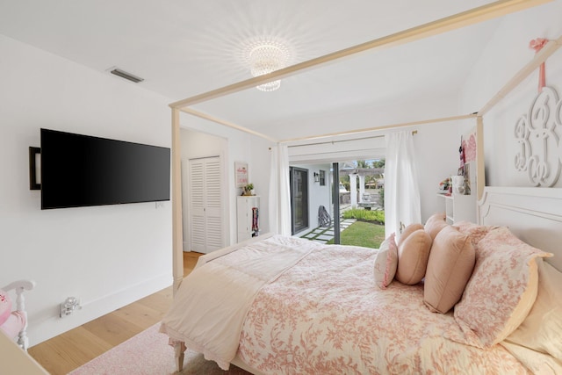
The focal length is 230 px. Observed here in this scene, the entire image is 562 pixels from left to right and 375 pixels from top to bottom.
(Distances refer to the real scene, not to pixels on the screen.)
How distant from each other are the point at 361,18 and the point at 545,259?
179cm

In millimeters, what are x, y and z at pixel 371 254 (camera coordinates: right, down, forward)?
(822, 603, 2072)

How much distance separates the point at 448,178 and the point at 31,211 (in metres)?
4.28

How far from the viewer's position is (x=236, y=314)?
1341mm

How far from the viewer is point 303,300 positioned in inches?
50.8

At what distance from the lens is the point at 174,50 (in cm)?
200

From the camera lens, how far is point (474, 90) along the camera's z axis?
2.33 m

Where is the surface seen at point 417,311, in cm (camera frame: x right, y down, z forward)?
(67, 61, 112)

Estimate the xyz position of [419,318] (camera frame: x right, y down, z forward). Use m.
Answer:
(0.64, 0.61, 1.07)

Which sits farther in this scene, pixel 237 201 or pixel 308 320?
pixel 237 201

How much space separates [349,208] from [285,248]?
6.21 ft

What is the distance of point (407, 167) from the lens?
307 centimetres

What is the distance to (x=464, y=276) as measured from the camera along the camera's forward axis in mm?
1108

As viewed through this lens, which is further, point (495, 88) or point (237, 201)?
point (237, 201)

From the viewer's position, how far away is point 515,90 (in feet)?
5.13

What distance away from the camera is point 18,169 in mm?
1887

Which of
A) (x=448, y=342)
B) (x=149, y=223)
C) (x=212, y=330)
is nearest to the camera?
(x=448, y=342)

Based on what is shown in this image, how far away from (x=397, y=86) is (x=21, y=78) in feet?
12.0

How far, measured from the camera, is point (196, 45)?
1927 mm

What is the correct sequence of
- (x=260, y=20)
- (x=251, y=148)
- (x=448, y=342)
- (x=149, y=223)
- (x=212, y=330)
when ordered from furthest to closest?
(x=251, y=148) → (x=149, y=223) → (x=260, y=20) → (x=212, y=330) → (x=448, y=342)

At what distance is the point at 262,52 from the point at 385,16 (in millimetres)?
934

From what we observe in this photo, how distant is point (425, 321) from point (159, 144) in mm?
3139
